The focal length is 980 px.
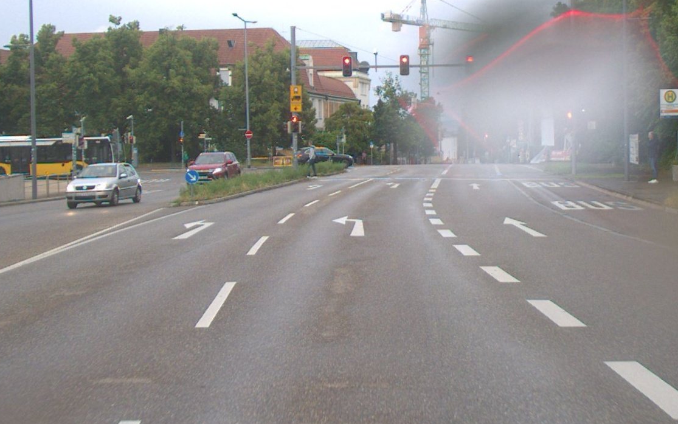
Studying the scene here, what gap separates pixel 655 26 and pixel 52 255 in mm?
37493

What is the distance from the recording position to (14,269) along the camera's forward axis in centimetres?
1379

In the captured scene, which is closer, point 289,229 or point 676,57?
point 289,229

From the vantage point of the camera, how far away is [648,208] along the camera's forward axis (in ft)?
82.0

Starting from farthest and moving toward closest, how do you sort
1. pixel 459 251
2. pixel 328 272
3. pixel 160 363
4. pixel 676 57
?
pixel 676 57
pixel 459 251
pixel 328 272
pixel 160 363

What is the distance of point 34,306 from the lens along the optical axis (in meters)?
10.1

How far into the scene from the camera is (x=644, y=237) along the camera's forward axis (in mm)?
16963

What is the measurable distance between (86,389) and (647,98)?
37.6 meters

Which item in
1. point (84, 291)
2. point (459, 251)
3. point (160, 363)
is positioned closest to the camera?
point (160, 363)

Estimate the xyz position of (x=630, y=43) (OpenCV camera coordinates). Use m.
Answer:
(14.42, -7.92, 47.14)

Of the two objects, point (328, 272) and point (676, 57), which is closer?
point (328, 272)

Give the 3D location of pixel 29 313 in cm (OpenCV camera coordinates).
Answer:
(-286, 89, 951)

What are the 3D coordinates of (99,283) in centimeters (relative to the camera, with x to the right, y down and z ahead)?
(-274, 77, 1168)

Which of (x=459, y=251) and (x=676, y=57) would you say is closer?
(x=459, y=251)

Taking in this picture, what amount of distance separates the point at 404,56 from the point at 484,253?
38.9 metres

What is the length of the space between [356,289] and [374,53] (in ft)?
139

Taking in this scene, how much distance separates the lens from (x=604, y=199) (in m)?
29.7

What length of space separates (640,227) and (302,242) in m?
6.89

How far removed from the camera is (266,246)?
51.3 ft

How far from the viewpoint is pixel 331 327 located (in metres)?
8.56

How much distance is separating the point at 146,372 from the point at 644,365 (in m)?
3.47

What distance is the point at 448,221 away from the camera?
2063cm

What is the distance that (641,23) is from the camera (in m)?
46.4
